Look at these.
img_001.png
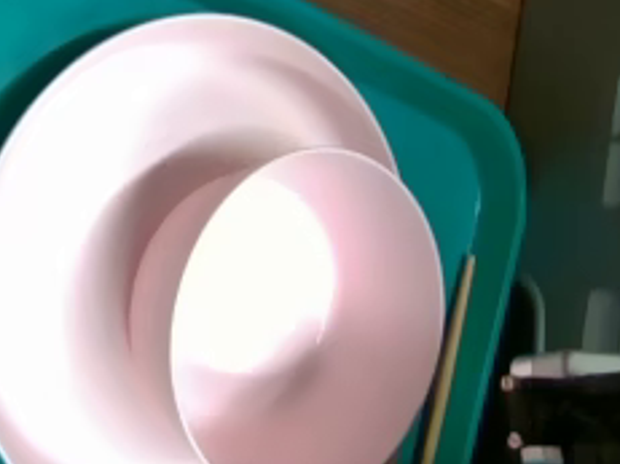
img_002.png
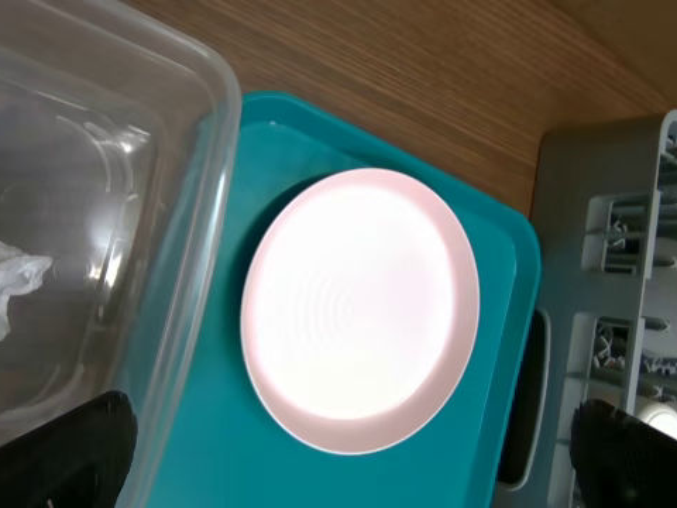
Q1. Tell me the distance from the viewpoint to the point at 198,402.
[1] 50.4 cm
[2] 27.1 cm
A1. [2] 27.1 cm

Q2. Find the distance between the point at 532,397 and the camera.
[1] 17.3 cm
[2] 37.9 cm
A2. [2] 37.9 cm

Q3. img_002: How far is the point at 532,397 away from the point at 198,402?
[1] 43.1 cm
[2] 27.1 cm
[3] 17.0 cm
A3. [2] 27.1 cm

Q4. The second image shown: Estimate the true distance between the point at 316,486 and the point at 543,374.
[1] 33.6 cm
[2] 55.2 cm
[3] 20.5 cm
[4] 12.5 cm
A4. [3] 20.5 cm

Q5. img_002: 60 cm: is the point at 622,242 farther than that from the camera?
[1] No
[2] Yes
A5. [1] No

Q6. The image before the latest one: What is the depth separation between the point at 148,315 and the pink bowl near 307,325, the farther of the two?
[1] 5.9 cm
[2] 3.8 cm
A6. [1] 5.9 cm

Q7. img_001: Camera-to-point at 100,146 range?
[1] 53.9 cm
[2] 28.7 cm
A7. [2] 28.7 cm

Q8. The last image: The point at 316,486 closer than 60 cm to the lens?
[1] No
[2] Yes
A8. [2] Yes

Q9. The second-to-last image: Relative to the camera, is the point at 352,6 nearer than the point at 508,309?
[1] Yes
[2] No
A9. [1] Yes

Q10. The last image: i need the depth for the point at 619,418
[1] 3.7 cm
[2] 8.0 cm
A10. [2] 8.0 cm

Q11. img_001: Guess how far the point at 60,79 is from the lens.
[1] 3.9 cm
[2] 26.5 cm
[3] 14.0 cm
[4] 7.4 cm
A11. [2] 26.5 cm

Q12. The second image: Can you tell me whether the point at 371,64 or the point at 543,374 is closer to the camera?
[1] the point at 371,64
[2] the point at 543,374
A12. [1] the point at 371,64

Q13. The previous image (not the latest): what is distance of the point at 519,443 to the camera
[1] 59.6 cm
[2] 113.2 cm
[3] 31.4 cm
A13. [3] 31.4 cm

